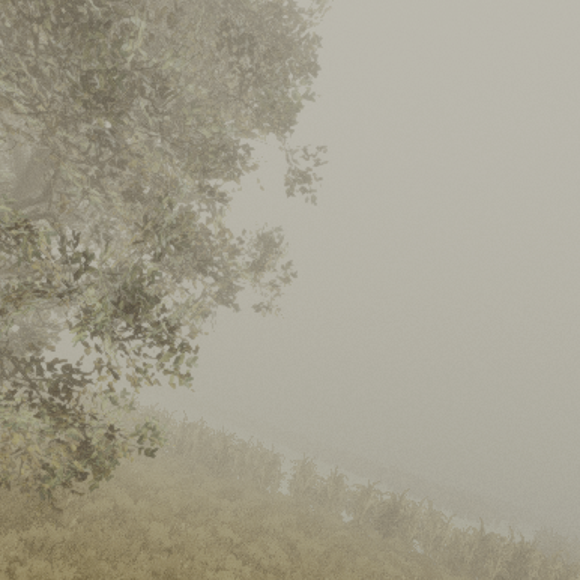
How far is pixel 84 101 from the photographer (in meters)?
5.63

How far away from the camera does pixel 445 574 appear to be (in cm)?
1253

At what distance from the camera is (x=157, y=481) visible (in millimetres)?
12151

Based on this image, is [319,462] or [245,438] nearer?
[319,462]

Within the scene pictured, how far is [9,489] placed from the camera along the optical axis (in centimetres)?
728

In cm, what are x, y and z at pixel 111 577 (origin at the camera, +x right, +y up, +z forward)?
(-246, -399, 615)

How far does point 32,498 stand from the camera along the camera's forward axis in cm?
725

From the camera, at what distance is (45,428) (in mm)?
6857

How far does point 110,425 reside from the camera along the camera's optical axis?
24.6ft

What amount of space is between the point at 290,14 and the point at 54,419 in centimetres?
805

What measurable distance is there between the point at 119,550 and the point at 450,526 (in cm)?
1292

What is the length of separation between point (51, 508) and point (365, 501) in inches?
454

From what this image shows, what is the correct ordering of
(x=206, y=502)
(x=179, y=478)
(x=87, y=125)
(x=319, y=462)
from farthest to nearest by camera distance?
(x=319, y=462)
(x=179, y=478)
(x=206, y=502)
(x=87, y=125)

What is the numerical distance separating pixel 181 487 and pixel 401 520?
8534mm

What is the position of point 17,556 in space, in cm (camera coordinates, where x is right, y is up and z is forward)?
(-369, -364, 610)

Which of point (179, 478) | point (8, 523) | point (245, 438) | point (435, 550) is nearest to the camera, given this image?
point (8, 523)

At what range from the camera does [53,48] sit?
242 inches

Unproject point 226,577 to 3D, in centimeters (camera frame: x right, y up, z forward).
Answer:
(-100, -449, 688)

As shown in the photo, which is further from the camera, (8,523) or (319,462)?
(319,462)

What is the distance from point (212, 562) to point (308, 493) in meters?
10.7

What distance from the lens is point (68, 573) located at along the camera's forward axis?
536 centimetres

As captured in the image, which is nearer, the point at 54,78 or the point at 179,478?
the point at 54,78
